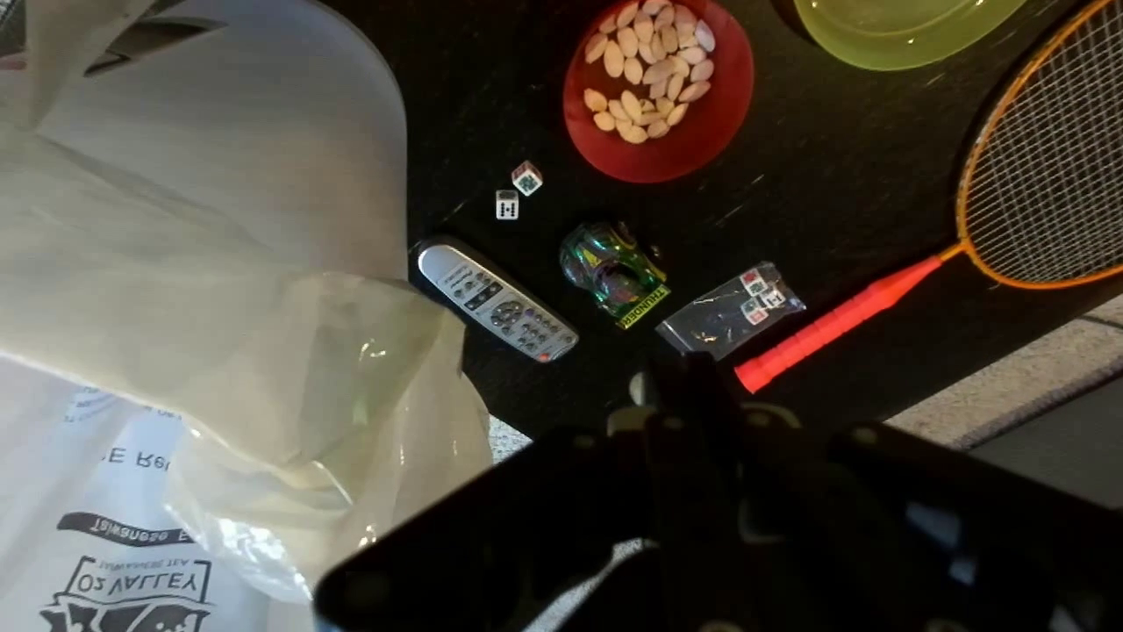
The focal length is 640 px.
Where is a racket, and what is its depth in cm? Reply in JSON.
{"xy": [833, 326], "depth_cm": 59.4}
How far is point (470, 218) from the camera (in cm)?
49.5
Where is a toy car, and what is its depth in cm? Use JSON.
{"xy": [611, 267], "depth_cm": 49.3}
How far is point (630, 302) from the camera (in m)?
0.510
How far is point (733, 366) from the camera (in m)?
0.629
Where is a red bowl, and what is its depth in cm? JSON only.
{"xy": [659, 166], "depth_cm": 44.8}
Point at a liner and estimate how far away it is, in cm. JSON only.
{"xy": [262, 351], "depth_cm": 15.8}
